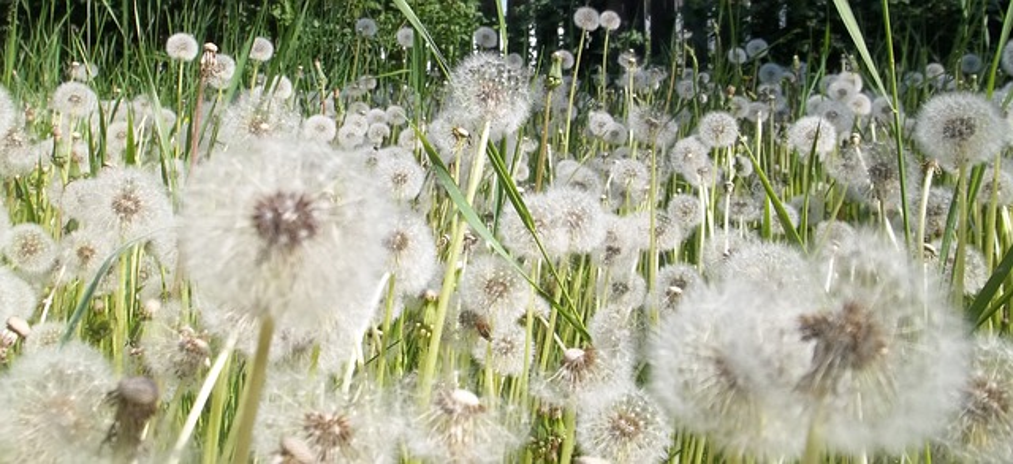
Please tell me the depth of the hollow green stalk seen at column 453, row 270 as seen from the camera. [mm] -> Approx. 785 mm
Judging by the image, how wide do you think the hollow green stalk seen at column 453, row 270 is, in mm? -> Approx. 4 mm
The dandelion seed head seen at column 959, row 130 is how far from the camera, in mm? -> Approx. 1025 mm
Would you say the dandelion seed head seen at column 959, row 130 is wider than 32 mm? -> Yep
